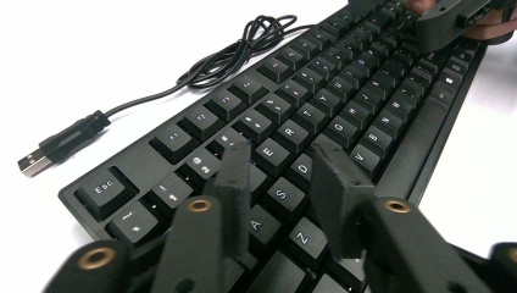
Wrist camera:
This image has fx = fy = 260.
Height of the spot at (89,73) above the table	0 mm
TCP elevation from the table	33 mm
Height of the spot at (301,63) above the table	18 mm
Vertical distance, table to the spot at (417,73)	17 mm
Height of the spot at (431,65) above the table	17 mm
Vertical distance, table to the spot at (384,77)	18 mm
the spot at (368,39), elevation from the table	19 mm
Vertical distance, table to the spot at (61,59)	0 mm
